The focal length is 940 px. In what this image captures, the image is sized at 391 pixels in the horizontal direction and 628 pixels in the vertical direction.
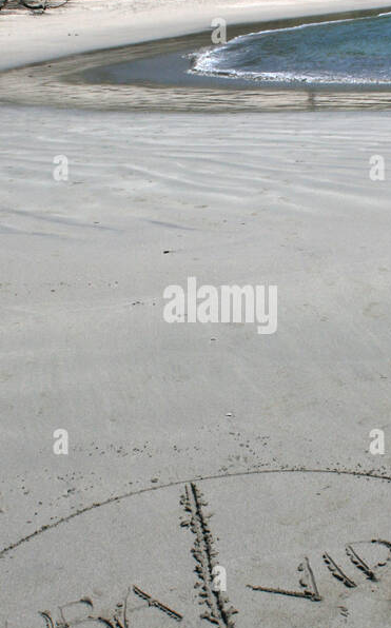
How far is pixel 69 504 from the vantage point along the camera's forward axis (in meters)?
3.66

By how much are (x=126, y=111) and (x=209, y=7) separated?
2663 cm

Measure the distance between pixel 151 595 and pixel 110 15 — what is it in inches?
1284

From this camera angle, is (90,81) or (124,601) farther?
(90,81)

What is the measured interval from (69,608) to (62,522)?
50 cm

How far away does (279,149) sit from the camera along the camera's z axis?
940 cm

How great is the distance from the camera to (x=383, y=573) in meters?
3.17

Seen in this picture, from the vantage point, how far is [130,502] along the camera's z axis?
3.64m

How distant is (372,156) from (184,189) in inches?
78.3

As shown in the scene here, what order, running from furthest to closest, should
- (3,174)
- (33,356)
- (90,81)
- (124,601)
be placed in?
(90,81)
(3,174)
(33,356)
(124,601)

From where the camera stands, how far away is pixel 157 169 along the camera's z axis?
868cm

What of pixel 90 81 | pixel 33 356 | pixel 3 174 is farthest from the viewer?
pixel 90 81

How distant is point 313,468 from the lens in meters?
3.80

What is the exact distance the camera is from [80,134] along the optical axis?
10994mm

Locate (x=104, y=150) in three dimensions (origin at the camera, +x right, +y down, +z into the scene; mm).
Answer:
(-935, -1689, 9793)

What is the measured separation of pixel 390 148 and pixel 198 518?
6.44 metres

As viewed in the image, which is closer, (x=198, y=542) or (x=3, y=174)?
(x=198, y=542)

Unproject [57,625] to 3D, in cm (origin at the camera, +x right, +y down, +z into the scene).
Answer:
(-45, 101, 301)

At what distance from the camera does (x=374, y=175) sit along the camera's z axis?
314 inches

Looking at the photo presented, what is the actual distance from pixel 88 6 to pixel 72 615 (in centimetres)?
3533

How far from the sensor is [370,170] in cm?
817

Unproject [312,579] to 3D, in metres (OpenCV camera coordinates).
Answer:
(0.40, 0.91, 3.16)
